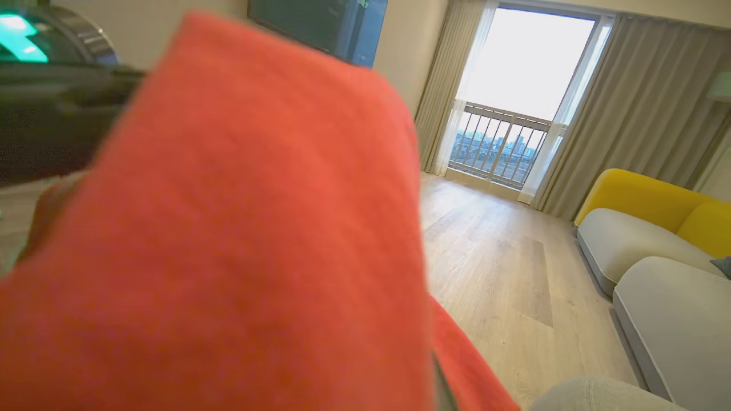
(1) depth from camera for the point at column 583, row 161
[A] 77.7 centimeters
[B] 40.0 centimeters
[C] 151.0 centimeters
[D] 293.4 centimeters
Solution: [D] 293.4 centimeters
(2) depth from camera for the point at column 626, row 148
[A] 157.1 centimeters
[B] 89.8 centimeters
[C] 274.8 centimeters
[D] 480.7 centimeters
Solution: [C] 274.8 centimeters
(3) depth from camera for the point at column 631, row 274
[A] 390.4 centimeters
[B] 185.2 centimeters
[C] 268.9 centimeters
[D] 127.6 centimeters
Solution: [D] 127.6 centimeters
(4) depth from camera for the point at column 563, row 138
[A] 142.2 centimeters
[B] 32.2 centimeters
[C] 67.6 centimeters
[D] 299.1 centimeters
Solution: [D] 299.1 centimeters
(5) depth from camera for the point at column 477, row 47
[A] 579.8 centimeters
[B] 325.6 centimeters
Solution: [B] 325.6 centimeters
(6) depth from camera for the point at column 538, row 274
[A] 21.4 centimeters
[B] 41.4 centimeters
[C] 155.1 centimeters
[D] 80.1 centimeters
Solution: [C] 155.1 centimeters
